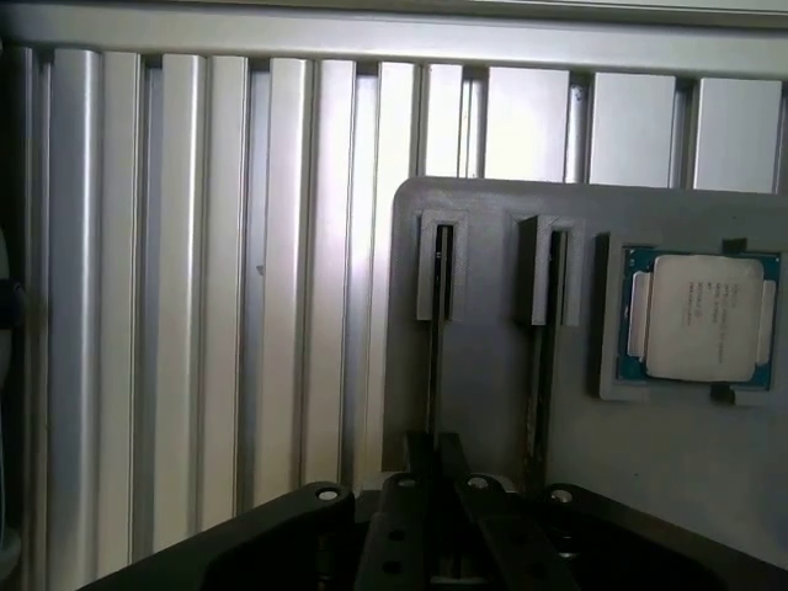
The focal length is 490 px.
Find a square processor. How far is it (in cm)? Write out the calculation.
Pixel: (696, 310)
Opposite edges: (621, 312), (772, 321)
Size in pixels = sqrt((772 - 621)^2 + (321 - 312)^2) = 151 px
Real size ≈ 5.1 cm
Depth = focal length * real size / size in pixels = 490 * 5.1 / 151 = 16.5 cm
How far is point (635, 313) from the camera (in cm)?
15.9
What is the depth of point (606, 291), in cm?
16.3
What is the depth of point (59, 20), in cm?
17.8
